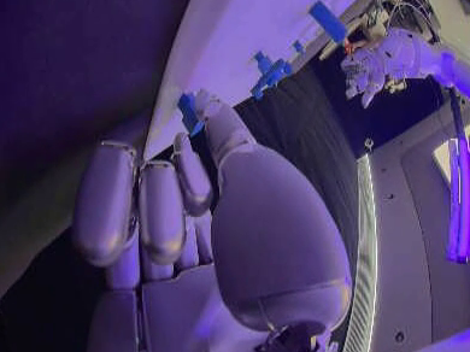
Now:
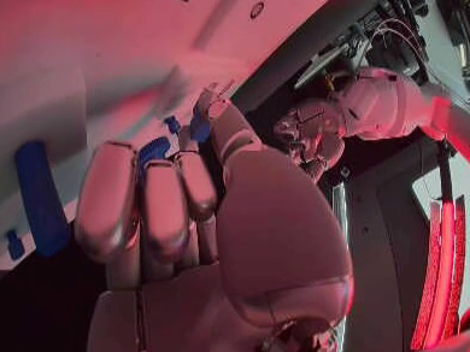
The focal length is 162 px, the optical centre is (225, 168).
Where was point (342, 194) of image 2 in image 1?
[367, 165]
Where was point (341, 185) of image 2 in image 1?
[365, 156]
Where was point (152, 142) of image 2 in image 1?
[280, 60]
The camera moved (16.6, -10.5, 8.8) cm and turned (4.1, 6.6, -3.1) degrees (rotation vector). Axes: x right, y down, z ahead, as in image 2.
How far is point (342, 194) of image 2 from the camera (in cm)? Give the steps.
Same point in image 1: (367, 165)
Lens distortion: too large to triangulate
Depth by eye ≈ 230.9 cm
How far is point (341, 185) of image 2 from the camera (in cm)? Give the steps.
Same point in image 1: (365, 156)
Lens distortion: too large to triangulate
Depth by eye ≈ 246.1 cm
